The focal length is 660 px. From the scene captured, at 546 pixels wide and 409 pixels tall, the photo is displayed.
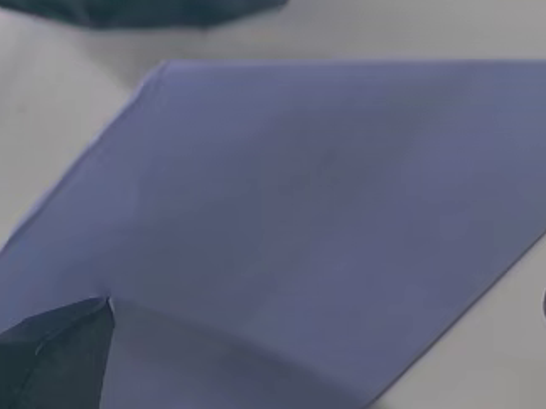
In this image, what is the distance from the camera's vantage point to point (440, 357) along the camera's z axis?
122mm

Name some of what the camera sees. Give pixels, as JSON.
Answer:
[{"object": "sheet", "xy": [361, 214]}]

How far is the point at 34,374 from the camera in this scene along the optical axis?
70 mm

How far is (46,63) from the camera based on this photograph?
0.254m

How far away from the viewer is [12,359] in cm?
7.2

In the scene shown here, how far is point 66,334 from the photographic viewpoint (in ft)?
0.267

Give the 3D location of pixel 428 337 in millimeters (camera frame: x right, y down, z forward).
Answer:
(29, 25, 121)

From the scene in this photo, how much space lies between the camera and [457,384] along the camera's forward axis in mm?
119

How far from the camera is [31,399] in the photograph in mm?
68

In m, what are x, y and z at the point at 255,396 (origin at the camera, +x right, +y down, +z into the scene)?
(-0.003, 0.036, 0.121)

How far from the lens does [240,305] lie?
0.119 m

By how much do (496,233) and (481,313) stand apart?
0.62 inches
